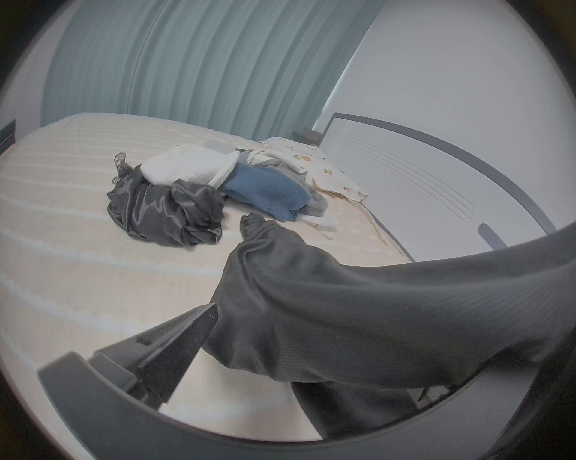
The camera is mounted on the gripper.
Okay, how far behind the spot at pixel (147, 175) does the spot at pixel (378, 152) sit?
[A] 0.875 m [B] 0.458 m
B
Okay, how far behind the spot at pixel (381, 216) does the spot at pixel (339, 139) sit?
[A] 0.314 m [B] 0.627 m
A
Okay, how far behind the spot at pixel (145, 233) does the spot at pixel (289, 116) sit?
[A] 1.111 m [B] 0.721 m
A
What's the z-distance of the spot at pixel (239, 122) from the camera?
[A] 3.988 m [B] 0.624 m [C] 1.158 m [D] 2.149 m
C
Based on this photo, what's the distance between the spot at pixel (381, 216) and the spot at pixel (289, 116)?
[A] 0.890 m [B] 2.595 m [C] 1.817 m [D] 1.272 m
D
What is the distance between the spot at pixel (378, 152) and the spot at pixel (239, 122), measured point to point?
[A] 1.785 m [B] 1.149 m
B
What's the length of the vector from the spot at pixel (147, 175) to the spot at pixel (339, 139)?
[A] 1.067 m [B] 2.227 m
A
